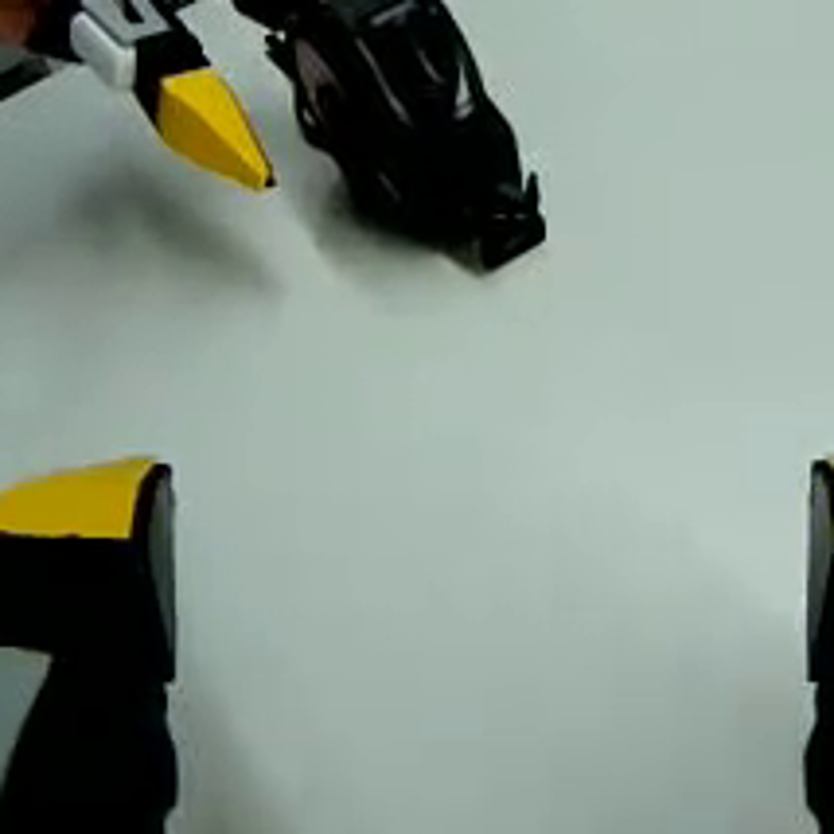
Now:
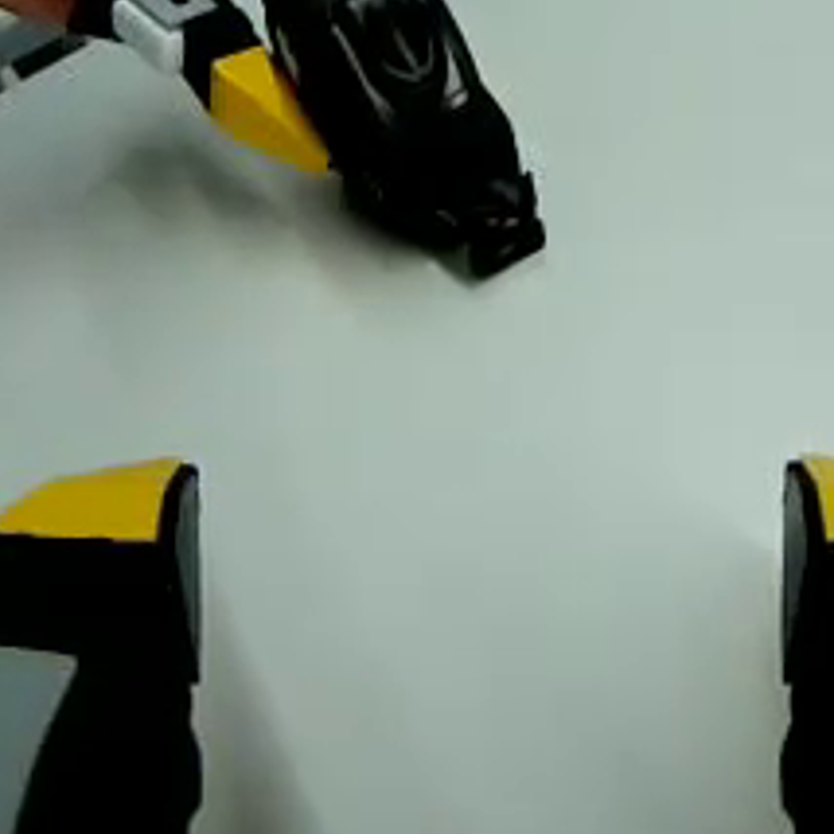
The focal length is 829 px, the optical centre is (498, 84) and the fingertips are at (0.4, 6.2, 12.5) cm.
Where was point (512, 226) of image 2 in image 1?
[519, 220]
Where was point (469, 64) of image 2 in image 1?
[476, 77]
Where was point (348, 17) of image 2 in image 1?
[372, 33]
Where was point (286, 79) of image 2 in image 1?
[306, 90]
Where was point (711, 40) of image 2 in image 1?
[689, 64]
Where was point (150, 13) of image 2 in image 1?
[107, 30]
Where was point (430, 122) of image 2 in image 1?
[441, 130]
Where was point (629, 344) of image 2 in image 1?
[628, 333]
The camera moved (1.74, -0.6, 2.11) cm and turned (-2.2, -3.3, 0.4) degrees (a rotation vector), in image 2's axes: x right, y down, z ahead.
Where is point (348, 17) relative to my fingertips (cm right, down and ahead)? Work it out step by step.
Match in image 1: (372, 33)
Lens distortion: small
With the camera's turn undone = (372, 33) rotated by (2.2, 3.3, -0.4) degrees = (420, 2)
Shift in x = 420 - 348 = 72 px
Pixels from centre = 420 - 498 = -78 px
Depth = (focal length * move right - pixels from centre * move ahead) / shift = (829 * 1.74 - (-78) * 2.11) / 72 = (1442.46 - (-164.58)) / 72 = 1607.04 / 72 = 22.3 cm
Right of the camera = (x - centre x) * depth / focal length = (348 - 498) * 22.3 / 829 = -4.0 cm
Down from the camera = (y - centre y) * depth / focal length = (17 - 84) * 22.3 / 829 = -1.8 cm
From the fingertips = (right, down, depth) - fingertips = (-4.0, -1.8, 22.3) - (0.4, 6.2, 12.5) = (-4.4, -8.0, 9.8) cm
Would closing now pinch that exact spot? no
